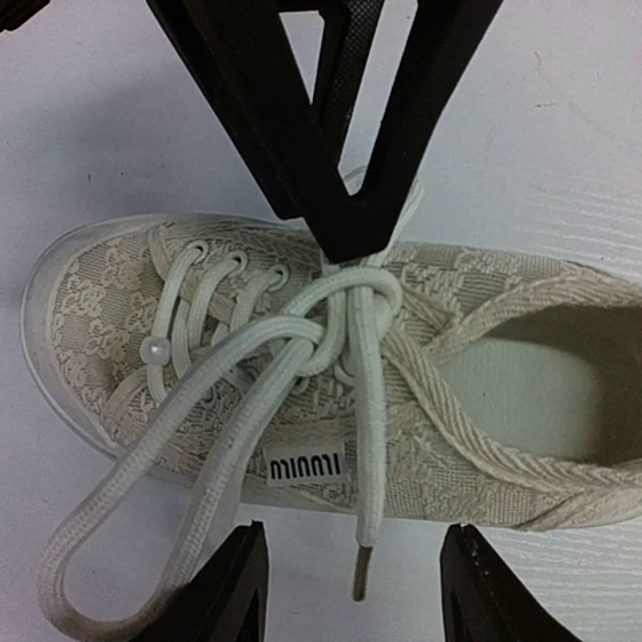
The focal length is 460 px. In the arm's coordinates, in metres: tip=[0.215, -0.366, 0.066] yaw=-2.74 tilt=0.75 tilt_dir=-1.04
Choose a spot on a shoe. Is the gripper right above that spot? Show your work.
Shoe: at (423, 381)
Where the gripper would land: (364, 539)
Gap right in the picture: about 0.014 m
Gap up in the picture: about 0.036 m
Picture right, in the arm's axes = (cos(yaw), sin(yaw)) = (cos(-2.74), sin(-2.74)) = (-0.920, -0.391)
Picture up, in the arm's axes = (-sin(yaw), cos(yaw)) = (0.391, -0.920)
Move = gap right * picture right + gap up * picture up = 0.014 * (-0.920, -0.391) + 0.036 * (0.391, -0.920) = (0.001, -0.039) m
Goal = tip + move = (0.215, -0.366) + (0.001, -0.039) = (0.216, -0.405) m
Distance to move = sqrt(0.001^2 + (-0.039)^2) = 0.039 m
Lined up (within 0.02 m)? 0.039 >= 0.02, so no
